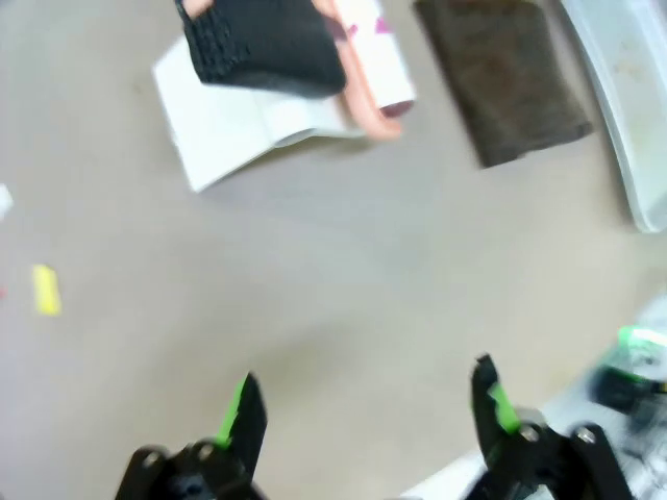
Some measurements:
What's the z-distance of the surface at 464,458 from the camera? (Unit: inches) Roughly 12.8 in
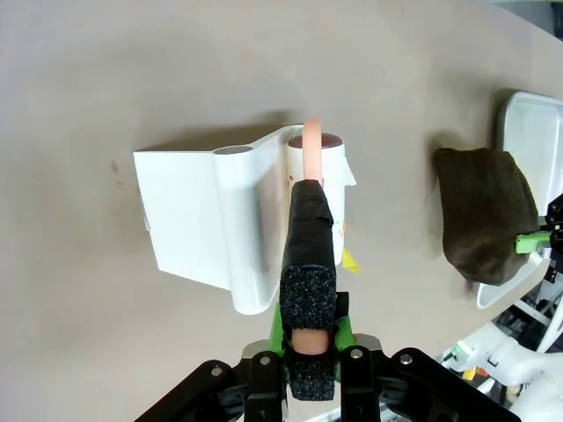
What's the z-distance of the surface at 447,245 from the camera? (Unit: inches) Roughly 12.8 in
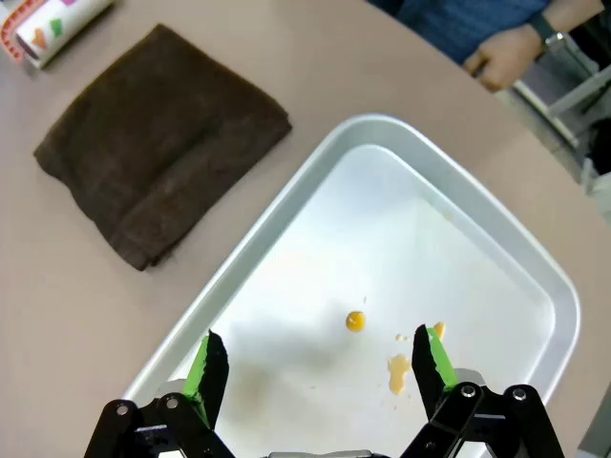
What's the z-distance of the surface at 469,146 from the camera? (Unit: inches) Roughly 11.5 in
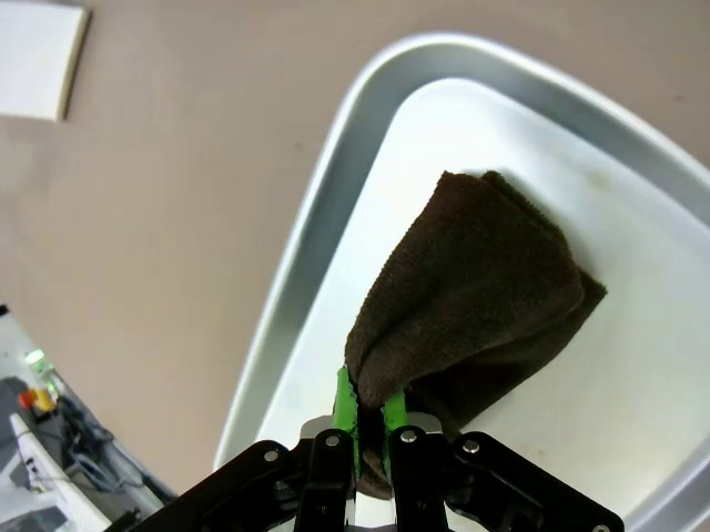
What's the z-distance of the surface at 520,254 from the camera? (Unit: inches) Roughly 5.5 in
